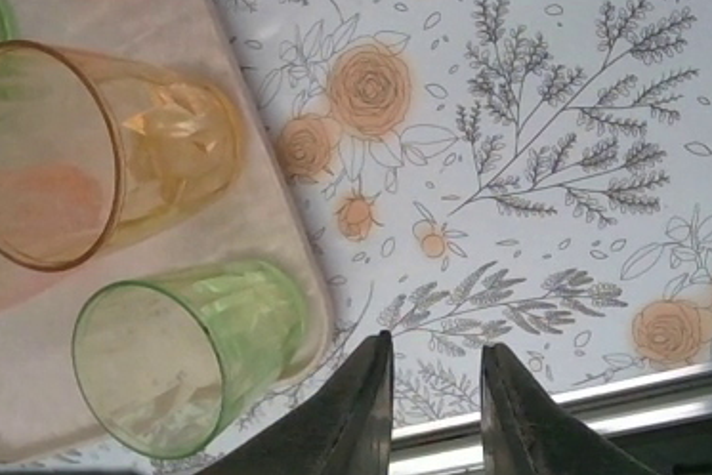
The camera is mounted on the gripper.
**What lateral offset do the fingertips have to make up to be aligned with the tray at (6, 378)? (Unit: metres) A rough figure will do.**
Left 0.25 metres.

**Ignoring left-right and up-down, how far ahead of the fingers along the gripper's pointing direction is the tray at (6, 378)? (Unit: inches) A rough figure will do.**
6 inches.

